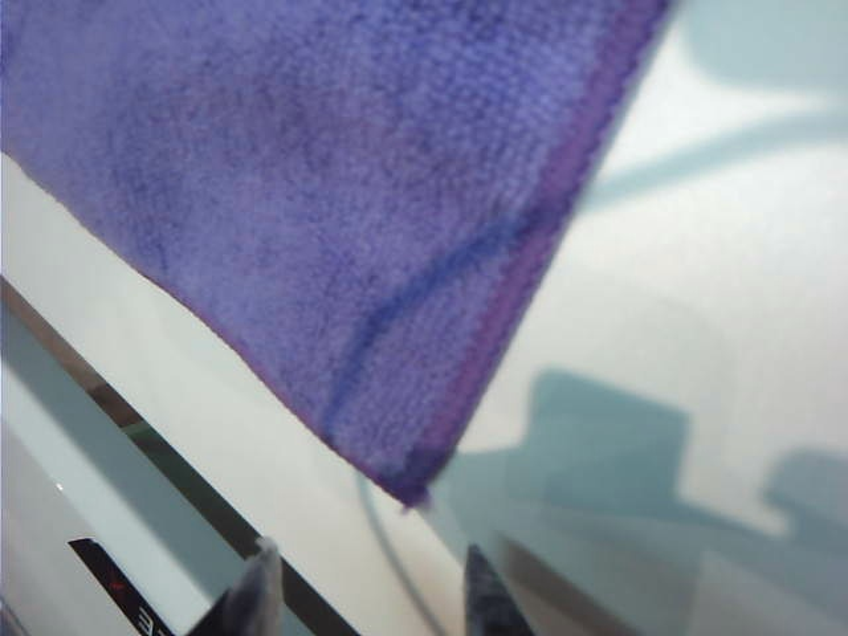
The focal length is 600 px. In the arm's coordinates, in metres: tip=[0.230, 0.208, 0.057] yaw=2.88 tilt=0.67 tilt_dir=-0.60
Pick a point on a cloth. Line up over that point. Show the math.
Cloth: at (346, 178)
Where the gripper would land: (463, 479)
Gap right in the image ≈ -0.024 m
Gap up in the image ≈ 0.055 m
Image right, in the arm's axes = (cos(yaw), sin(yaw)) = (cos(2.88), sin(2.88)) = (-0.966, 0.259)
Image up, in the arm's axes = (-sin(yaw), cos(yaw)) = (-0.259, -0.966)
Move = gap right * image right + gap up * image up = -0.024 * (-0.966, 0.259) + 0.055 * (-0.259, -0.966) = (0.009, -0.059) m
New position = tip + move = (0.230, 0.208) + (0.009, -0.059) = (0.239, 0.149) m
Length of the move = sqrt(0.009^2 + (-0.059)^2) = 0.060 m
Already lined up (within 0.02 m)? 0.060 >= 0.02, so no
